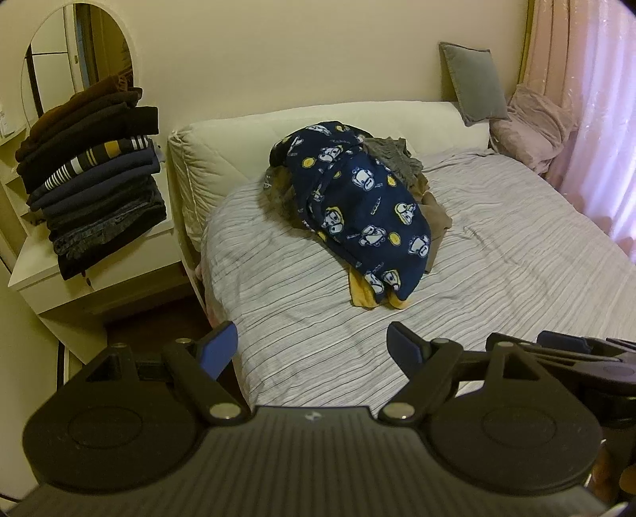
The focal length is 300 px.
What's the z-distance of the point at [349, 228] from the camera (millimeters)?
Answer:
630 mm
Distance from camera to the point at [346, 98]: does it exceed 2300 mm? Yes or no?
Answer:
no
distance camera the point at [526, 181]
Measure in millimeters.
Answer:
1066 mm
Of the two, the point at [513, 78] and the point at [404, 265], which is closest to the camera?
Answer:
the point at [404, 265]
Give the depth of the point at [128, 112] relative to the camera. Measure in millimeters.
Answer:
495 mm
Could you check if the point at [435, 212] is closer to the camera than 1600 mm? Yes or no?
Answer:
yes
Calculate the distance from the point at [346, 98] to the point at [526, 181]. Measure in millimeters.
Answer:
892 mm
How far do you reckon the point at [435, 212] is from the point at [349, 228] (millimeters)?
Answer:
245 mm
